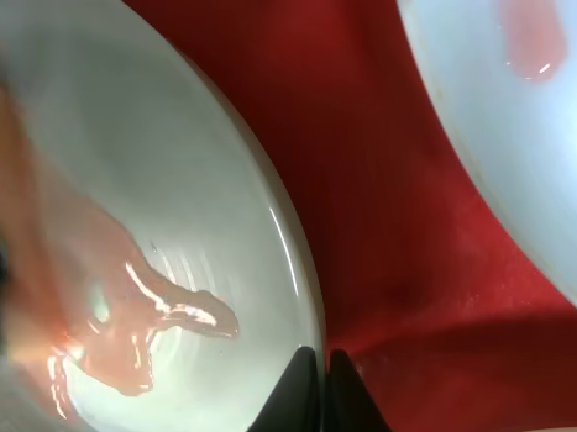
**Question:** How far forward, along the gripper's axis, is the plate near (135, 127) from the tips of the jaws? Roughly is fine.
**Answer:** 4 centimetres or so.

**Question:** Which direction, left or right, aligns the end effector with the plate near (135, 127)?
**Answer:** Left for the plate near (135, 127).

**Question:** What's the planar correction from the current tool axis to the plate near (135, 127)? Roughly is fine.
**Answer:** Shift 5 centimetres to the left and 5 centimetres up.

